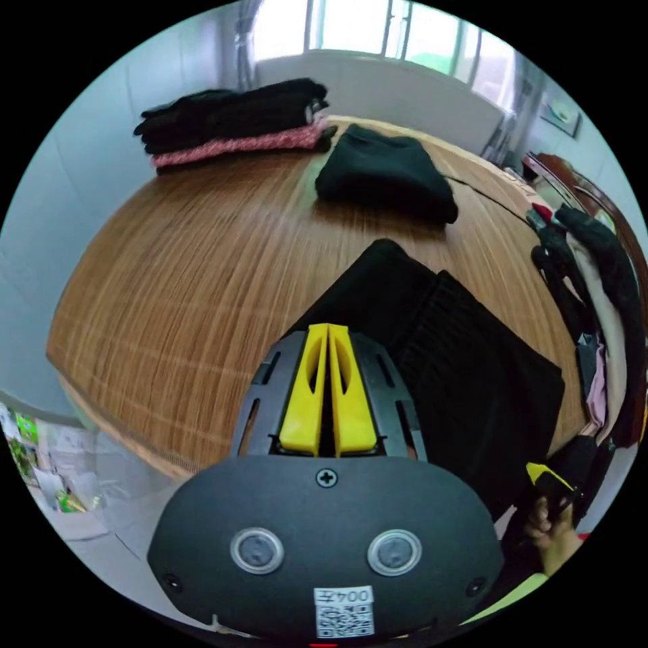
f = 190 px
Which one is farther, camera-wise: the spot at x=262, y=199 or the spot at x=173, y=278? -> the spot at x=262, y=199
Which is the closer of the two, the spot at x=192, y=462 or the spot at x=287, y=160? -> the spot at x=192, y=462
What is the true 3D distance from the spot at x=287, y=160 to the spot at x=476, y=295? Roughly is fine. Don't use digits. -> six hundred ninety-three millimetres
